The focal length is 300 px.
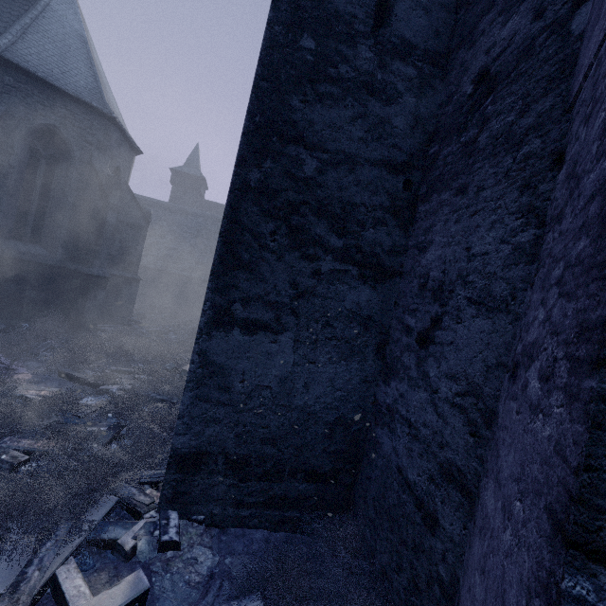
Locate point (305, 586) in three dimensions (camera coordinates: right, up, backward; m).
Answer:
(0.02, -2.83, -3.03)

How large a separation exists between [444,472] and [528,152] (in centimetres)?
277

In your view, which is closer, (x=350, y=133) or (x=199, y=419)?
(x=199, y=419)

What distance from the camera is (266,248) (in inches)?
147

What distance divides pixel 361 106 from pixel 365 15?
1.16m

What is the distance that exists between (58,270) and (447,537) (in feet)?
39.2

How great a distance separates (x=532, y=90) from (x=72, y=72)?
12887mm

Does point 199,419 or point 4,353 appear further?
point 4,353

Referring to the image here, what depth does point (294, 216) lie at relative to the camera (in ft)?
12.5

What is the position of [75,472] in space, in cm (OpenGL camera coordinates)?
(-254, -189, -338)

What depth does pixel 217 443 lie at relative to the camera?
3695 mm

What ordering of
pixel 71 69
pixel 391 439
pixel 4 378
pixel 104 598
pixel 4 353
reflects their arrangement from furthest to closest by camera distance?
pixel 71 69, pixel 4 353, pixel 4 378, pixel 391 439, pixel 104 598

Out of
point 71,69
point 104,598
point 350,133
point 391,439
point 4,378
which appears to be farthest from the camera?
point 71,69

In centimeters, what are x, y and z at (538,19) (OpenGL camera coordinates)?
(210, 253, -271)

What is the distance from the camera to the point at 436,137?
13.2 feet

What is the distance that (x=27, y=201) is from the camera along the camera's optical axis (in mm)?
9297

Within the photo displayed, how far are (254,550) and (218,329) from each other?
261 cm

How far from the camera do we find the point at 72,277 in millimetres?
9758

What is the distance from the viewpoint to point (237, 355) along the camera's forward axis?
12.2 ft

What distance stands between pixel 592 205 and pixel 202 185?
141 feet

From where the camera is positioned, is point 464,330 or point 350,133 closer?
point 464,330

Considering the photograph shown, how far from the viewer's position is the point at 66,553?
112 inches

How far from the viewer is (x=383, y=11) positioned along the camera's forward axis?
3959mm
